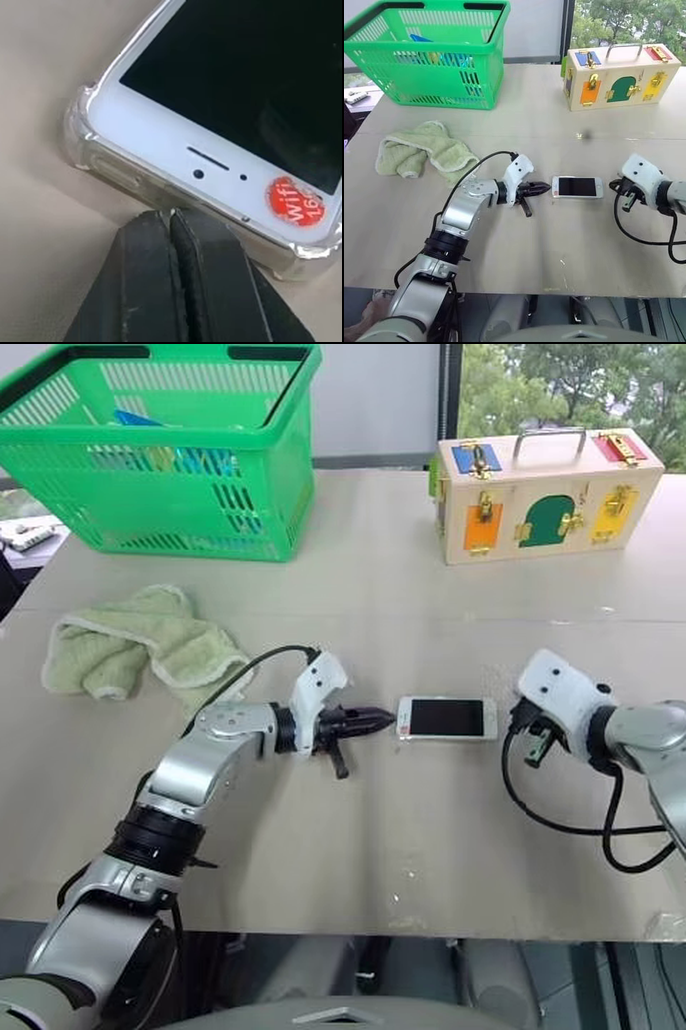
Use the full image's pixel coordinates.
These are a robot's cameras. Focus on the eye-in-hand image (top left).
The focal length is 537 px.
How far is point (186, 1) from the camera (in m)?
0.129
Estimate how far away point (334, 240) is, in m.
0.103
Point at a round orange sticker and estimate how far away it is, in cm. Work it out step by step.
Location: (295, 202)
Edges: (267, 187), (321, 221)
Span in pixels = sqrt((321 - 267)**2 + (221 - 187)**2) = 64 px
Physical span ~ 1.2 cm
Depth = focal length * physical span / span in pixels = 537 * 1.2 / 64 = 10.1 cm
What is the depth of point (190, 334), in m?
0.065
